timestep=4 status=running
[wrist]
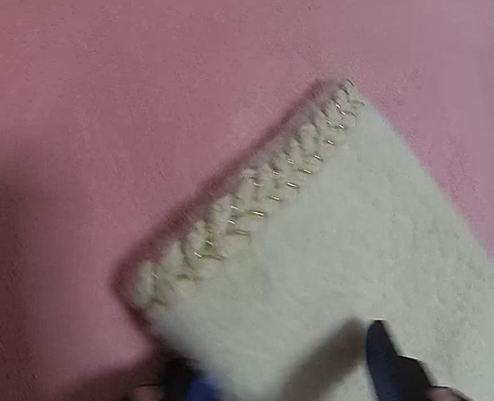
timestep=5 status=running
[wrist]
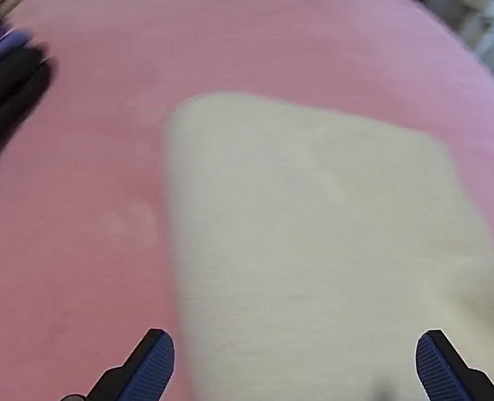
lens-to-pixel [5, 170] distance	357 millimeters
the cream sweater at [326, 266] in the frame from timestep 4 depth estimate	118 millimeters
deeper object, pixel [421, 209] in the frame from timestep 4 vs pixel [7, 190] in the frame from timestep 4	Pixel [421, 209] in the frame from timestep 4
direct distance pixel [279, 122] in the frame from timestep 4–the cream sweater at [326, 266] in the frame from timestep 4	59 millimeters
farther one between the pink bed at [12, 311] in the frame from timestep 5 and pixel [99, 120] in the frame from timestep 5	Pixel [99, 120] in the frame from timestep 5
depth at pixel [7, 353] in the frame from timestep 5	221 millimeters
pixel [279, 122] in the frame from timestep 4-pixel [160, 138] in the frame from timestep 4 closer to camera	Pixel [160, 138] in the frame from timestep 4
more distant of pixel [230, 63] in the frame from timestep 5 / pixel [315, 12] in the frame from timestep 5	Pixel [315, 12] in the frame from timestep 5
